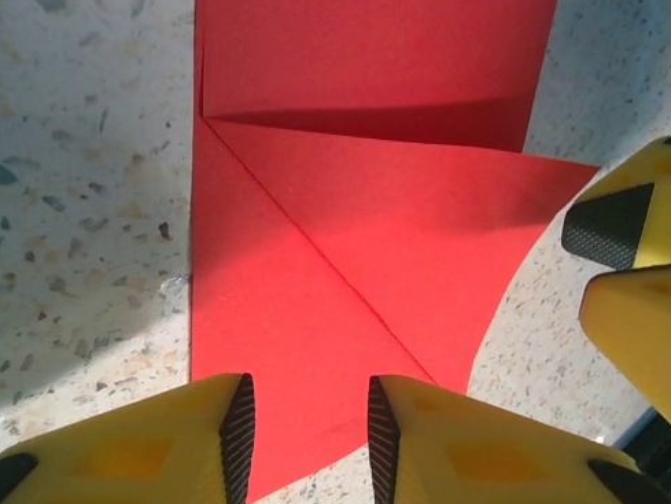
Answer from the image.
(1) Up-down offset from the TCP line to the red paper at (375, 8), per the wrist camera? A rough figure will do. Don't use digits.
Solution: Up by fifty-nine millimetres.
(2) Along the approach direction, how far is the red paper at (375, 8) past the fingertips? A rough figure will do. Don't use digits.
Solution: Forty-nine millimetres.
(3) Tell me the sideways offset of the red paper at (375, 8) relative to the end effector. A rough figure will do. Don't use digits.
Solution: Right by thirteen millimetres.
